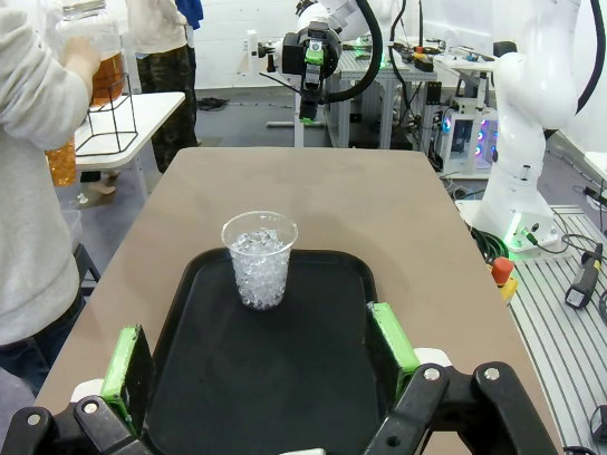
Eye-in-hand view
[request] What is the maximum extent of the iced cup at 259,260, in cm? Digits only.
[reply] 12.1
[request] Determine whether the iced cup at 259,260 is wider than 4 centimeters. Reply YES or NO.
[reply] YES
